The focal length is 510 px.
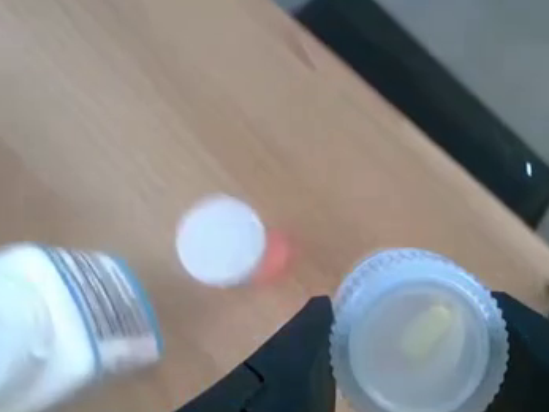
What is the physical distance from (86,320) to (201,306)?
59mm

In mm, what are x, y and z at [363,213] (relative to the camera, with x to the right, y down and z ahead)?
(37, 3, 211)

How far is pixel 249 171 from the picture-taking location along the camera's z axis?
22.4 centimetres

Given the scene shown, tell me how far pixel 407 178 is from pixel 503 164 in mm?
537

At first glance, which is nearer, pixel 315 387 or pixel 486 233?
pixel 315 387

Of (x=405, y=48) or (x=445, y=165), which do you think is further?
(x=405, y=48)

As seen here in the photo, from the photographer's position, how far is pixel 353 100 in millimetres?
220

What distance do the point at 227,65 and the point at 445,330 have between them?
6.85 inches

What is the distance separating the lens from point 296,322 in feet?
0.298

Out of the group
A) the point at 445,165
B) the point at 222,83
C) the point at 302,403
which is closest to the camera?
the point at 302,403

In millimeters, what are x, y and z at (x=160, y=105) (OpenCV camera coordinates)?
(-48, -43, 236)

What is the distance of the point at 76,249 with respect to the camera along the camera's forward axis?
0.233 m

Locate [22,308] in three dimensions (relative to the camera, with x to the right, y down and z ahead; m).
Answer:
(-0.065, 0.027, 0.147)

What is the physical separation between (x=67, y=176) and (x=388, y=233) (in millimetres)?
140

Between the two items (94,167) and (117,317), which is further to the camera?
(94,167)

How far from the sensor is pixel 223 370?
0.213m

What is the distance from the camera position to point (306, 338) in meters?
0.083

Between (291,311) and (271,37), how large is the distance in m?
0.119

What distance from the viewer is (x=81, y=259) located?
0.638 feet

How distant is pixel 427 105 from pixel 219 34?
0.539 m

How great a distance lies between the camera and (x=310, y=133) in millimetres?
221

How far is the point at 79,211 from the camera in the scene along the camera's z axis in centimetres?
23.5

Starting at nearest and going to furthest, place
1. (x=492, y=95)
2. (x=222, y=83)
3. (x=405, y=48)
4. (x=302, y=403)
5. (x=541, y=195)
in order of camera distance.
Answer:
(x=302, y=403) → (x=222, y=83) → (x=541, y=195) → (x=405, y=48) → (x=492, y=95)
